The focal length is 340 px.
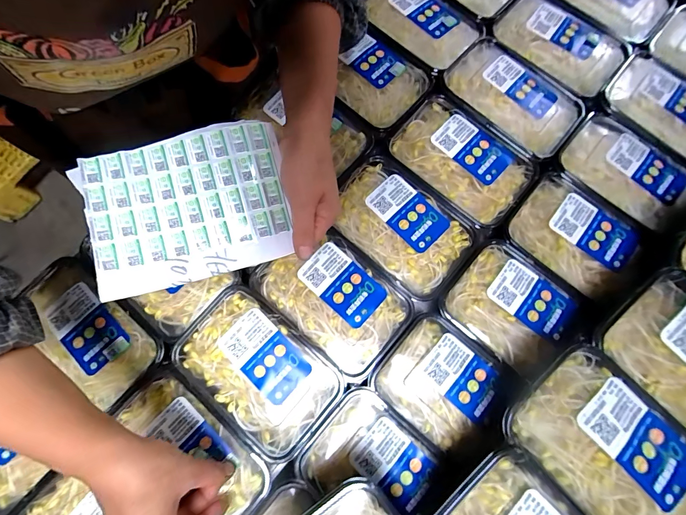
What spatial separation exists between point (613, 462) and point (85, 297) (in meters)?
0.56

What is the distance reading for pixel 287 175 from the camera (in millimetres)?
328

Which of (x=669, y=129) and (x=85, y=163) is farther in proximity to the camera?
(x=669, y=129)

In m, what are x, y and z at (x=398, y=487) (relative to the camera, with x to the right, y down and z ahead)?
(0.058, 0.240, 0.351)

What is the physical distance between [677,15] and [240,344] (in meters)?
0.78

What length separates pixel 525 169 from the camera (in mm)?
448

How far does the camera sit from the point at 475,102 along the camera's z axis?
0.46m

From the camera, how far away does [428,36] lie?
0.49 m

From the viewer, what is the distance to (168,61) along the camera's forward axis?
9.97 inches

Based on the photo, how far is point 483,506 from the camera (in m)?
0.29

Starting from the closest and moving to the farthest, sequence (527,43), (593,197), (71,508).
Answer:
(71,508)
(593,197)
(527,43)

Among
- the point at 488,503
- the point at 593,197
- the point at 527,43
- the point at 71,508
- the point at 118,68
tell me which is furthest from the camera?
the point at 527,43

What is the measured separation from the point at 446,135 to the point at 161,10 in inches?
13.72

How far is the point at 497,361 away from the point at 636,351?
12.4 cm

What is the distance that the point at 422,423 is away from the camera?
0.38 meters

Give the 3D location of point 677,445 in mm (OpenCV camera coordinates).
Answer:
(292, 164, 294)

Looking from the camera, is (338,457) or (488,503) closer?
(488,503)

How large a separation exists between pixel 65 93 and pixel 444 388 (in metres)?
0.44

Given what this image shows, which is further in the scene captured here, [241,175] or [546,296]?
[546,296]

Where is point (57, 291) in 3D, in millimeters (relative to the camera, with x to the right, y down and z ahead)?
(-339, 40, 399)

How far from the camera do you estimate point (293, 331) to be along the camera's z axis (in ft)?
1.27

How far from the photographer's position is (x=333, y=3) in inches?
13.08

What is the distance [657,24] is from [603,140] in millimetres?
244
